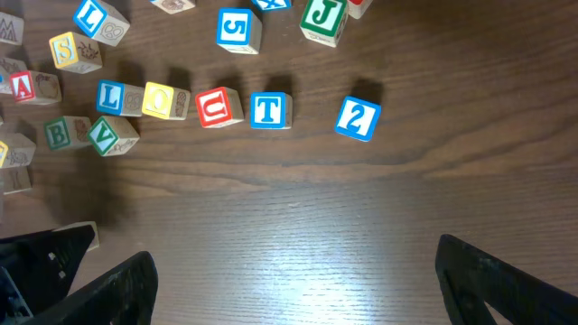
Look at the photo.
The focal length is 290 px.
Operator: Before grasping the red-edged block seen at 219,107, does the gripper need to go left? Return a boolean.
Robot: True
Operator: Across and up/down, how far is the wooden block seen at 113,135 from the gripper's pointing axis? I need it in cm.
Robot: left by 17.0; down by 2.4
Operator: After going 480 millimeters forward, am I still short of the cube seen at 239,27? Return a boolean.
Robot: False
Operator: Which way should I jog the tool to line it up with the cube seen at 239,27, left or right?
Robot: left
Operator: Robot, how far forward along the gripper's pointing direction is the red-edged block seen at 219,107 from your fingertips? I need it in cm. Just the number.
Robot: 18.1
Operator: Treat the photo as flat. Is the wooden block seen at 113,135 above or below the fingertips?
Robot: Above
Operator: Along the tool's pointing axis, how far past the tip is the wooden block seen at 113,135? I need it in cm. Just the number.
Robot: 19.6
